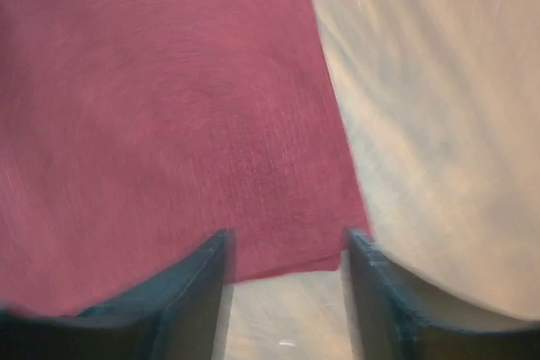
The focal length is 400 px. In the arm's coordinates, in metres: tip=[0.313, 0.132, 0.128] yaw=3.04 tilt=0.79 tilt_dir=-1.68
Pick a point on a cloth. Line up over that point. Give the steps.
Cloth: pixel (149, 109)
Going straight down, the gripper lands at: (287, 199)
Error right in the image ≈ -0.089 m
Error up in the image ≈ 0.058 m
Image right, in the arm's axes = (cos(yaw), sin(yaw)) = (cos(3.04), sin(3.04)) = (-0.995, 0.101)
Image up, in the arm's axes = (-sin(yaw), cos(yaw)) = (-0.101, -0.995)
Move = error right × image right + error up × image up = -0.089 × (-0.995, 0.101) + 0.058 × (-0.101, -0.995) = (0.083, -0.067) m
Target = tip + move = (0.313, 0.132) + (0.083, -0.067) = (0.396, 0.065) m
Length of the move = √(0.083² + (-0.067)²) = 0.107 m
Lined up already (within 0.02 m)? 0.107 ≥ 0.02, so no
